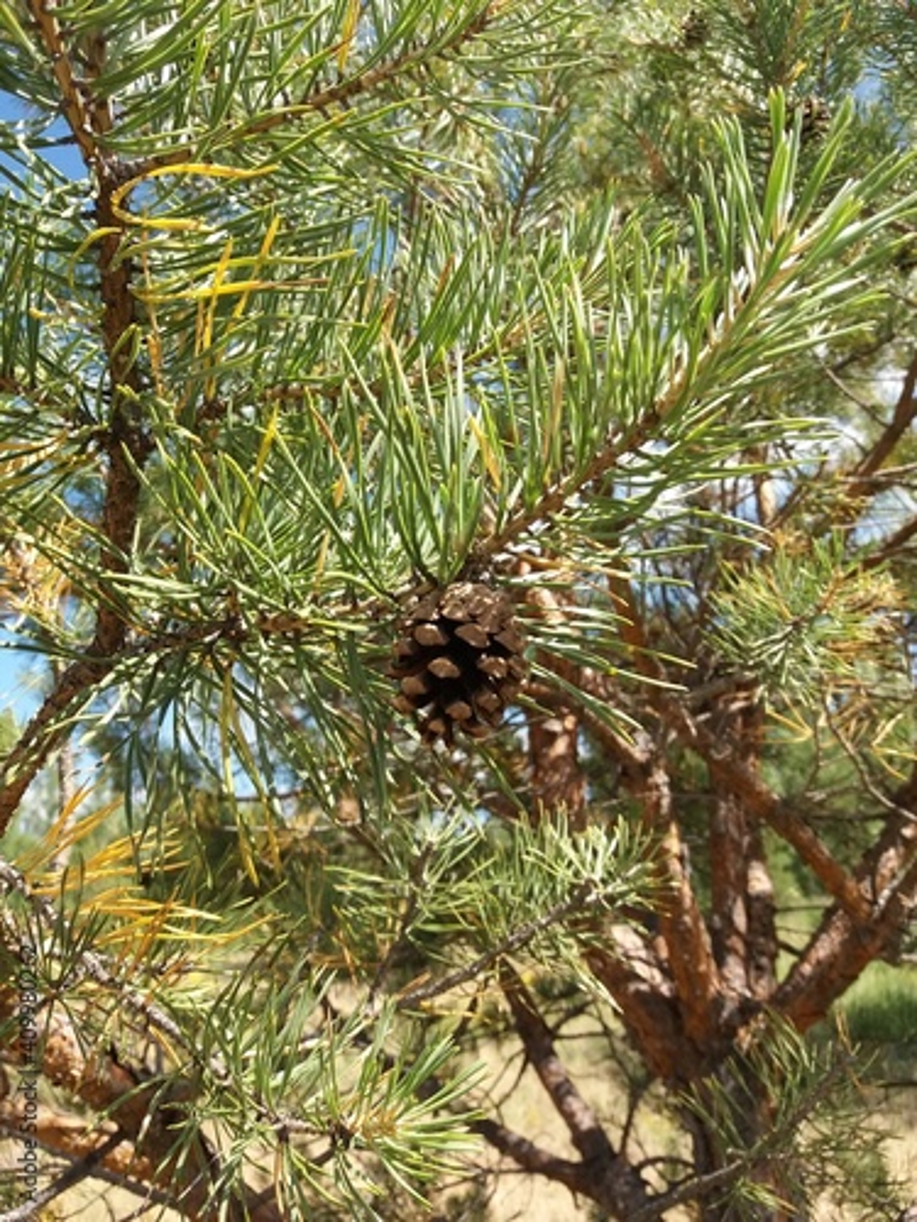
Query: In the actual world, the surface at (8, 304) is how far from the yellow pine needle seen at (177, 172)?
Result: 77 millimeters
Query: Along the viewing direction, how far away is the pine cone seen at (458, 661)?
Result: 568 millimeters
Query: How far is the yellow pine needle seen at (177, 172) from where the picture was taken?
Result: 571 millimeters
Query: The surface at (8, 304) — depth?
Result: 602 millimeters
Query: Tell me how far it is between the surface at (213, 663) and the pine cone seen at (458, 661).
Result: 89 millimeters
